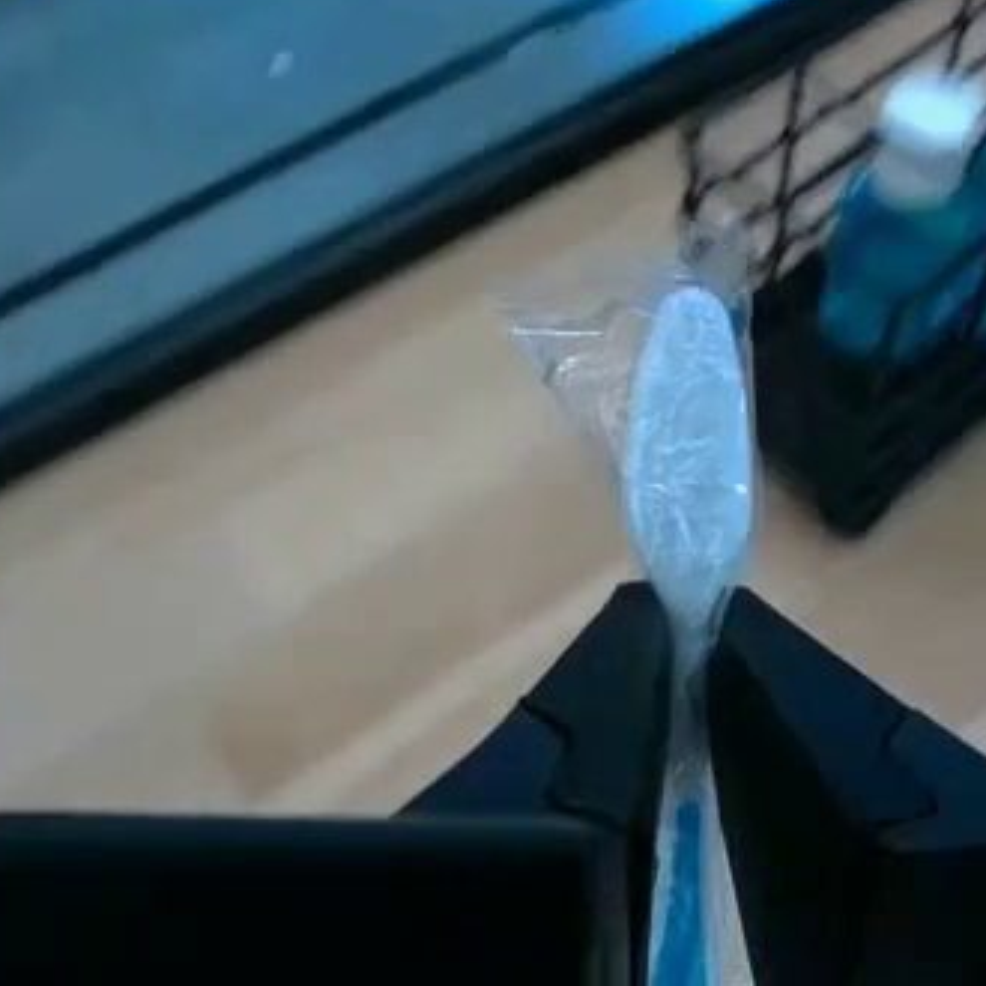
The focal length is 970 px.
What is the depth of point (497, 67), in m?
1.845
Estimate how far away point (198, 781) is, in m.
0.259
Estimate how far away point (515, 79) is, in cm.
182.2
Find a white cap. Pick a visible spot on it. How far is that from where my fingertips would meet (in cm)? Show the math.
Where the fingertips would meet: at (678, 627), depth ≈ 11.0 cm
White cap: at (933, 106), depth ≈ 23.3 cm
Ahead = object depth - fingertip depth = 23.3 - 11.0 = 12.3 cm
Right of the fingertips ≈ 7.3 cm
Down from the fingertips ≈ -10.4 cm
Distance = sqrt(ahead^2 + right^2 + down^2) = sqrt(12.3^2 + 7.3^2 + (-10.4)^2) = 17.7 cm
